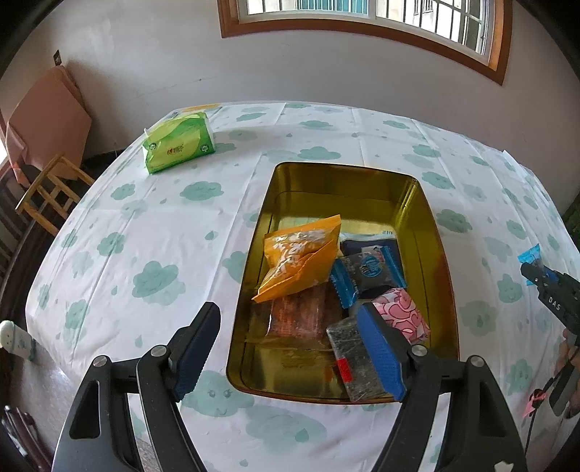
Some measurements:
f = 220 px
3D distance between point (209, 108) and point (393, 244) (cm) ... 60.4
point (399, 270) camera range (cm) ... 17.7
direct distance point (399, 270)–point (444, 317) (cm) ... 6.1
point (393, 244) z distance from camera (cm) ... 19.5
point (209, 108) camera depth (cm) ... 52.1
camera depth of point (255, 190) (cm) ... 29.6
range point (399, 317) to point (255, 190) (cm) ... 23.7
point (444, 317) depth from viewpoint (cm) ... 15.2
